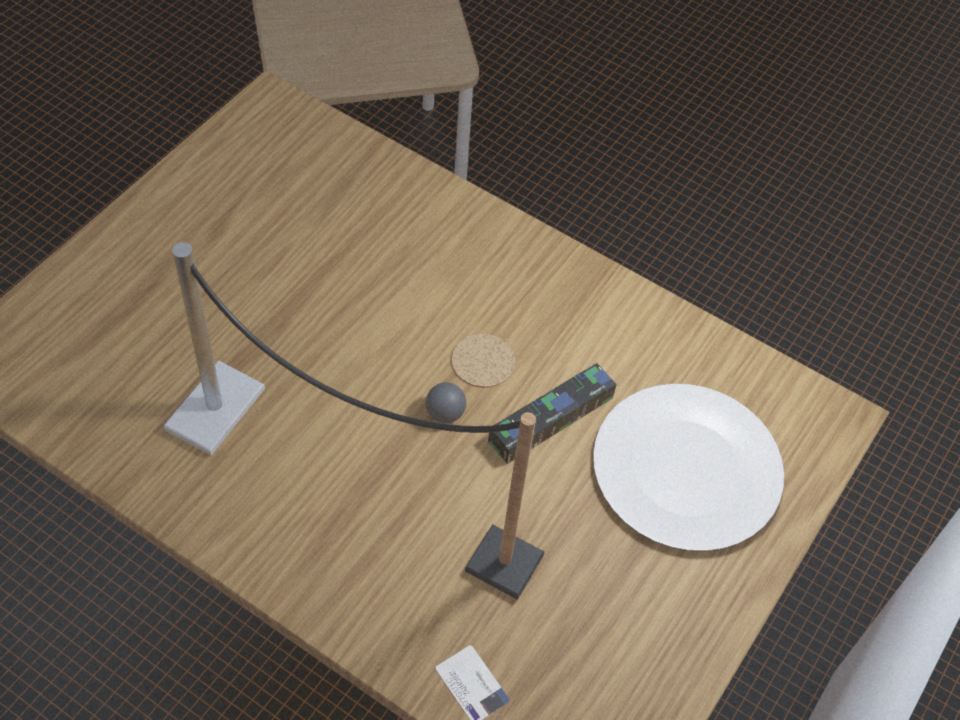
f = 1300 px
1. I want to know how far the spot at (633, 399) is from the camera. A rough figure will do.
1.8 m
2. I want to know how far the card at (472, 684) is from the camera. A rough figure will do.
1.6 m
3. I want to know how far the plate at (688, 467) is from the camera. A rough figure will do.
1.8 m
4. I want to know how far the coaster at (483, 360) is from the camera. A rough figure will do.
1.9 m
